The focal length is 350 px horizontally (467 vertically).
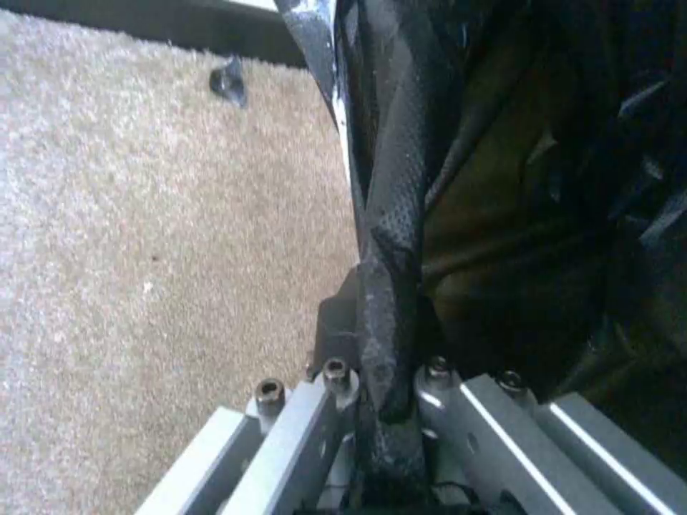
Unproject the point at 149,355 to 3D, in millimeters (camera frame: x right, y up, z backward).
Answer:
(-178, -66, -321)

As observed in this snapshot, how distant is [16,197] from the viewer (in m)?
0.329

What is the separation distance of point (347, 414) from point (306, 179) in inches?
13.15

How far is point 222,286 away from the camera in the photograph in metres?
0.354

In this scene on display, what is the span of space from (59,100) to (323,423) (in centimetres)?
42.9

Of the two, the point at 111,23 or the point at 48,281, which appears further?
the point at 111,23

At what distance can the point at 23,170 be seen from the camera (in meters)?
0.336

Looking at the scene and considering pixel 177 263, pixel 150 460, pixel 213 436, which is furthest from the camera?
pixel 177 263

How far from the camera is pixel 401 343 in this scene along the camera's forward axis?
9.5cm

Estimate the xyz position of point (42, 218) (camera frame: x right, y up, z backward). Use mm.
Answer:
(-286, 30, -329)

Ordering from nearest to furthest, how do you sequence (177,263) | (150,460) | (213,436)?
1. (213,436)
2. (150,460)
3. (177,263)

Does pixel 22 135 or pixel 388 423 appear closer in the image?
pixel 388 423

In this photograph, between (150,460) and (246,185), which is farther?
(246,185)

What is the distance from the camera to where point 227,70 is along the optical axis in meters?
0.415

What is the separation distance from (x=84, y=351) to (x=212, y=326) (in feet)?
0.359

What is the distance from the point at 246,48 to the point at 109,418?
328 millimetres

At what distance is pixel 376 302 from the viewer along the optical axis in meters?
0.097

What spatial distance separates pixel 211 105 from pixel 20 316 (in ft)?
0.780

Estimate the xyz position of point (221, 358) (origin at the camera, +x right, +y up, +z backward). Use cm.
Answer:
(-11.6, -7.1, -33.6)

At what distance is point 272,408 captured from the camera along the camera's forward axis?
9.3 centimetres

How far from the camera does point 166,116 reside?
1.260 feet

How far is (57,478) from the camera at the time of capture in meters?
0.281

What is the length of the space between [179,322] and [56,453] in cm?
11.9
